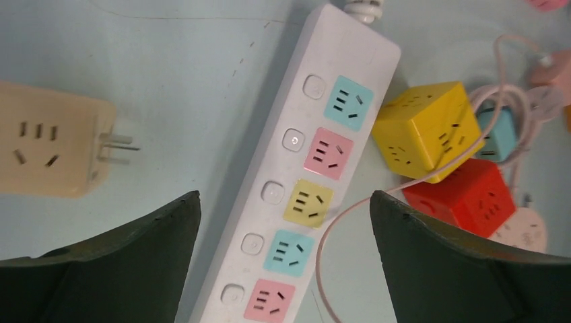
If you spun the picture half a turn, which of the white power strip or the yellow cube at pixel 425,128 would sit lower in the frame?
The white power strip.
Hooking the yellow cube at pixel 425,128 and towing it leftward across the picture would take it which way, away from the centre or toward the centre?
Toward the centre.
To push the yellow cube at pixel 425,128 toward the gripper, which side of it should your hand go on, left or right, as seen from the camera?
Right.
